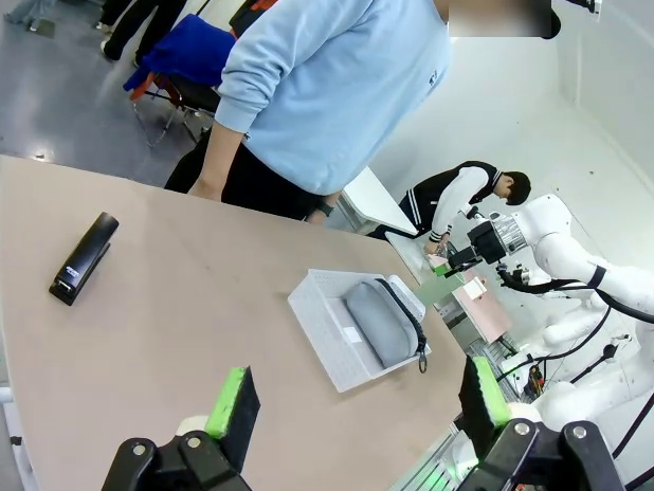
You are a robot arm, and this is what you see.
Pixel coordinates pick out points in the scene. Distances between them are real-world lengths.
the point at <360, 38>–the point at <127, 340> distance:
0.633m
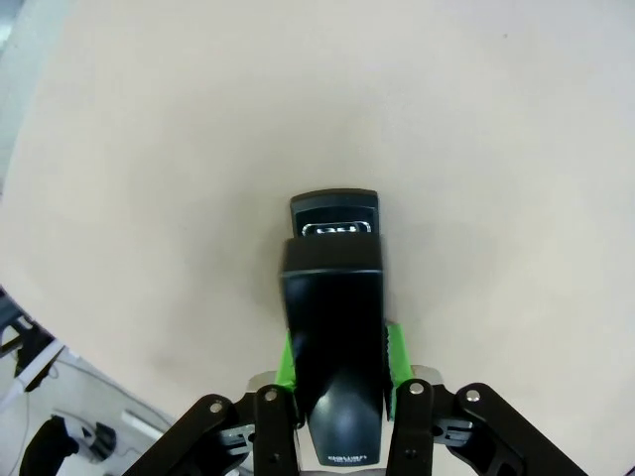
the point at <539, 85>–the point at <210, 49> distance:
0.132m
